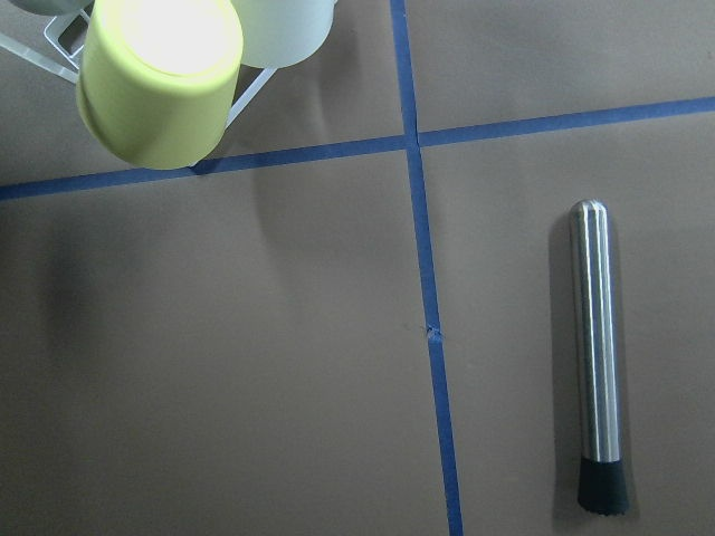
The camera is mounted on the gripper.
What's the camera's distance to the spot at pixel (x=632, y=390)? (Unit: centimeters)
about 36.2cm
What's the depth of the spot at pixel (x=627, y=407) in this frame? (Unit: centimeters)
about 36.3cm
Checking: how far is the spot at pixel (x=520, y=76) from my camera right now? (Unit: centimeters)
about 35.0cm
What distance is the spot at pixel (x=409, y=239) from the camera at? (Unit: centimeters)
about 35.9cm
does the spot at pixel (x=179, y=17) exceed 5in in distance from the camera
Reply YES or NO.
YES
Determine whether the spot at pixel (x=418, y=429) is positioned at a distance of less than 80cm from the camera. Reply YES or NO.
YES
